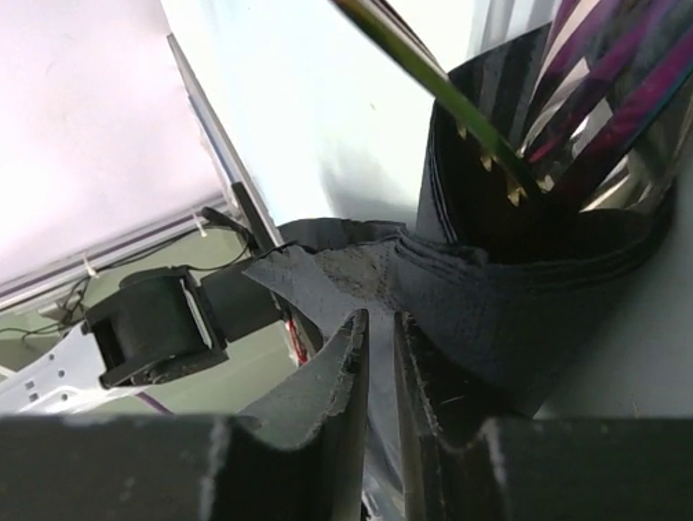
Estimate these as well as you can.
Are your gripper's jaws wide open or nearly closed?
Nearly closed

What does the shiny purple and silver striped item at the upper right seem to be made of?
Shiny foil or plastic film

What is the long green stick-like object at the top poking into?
A dark, open-topped holder

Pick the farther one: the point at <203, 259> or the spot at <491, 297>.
point at <203, 259>

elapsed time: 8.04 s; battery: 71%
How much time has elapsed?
8.04 s

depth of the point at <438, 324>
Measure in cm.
11.8

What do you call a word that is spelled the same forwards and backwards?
A palindrome

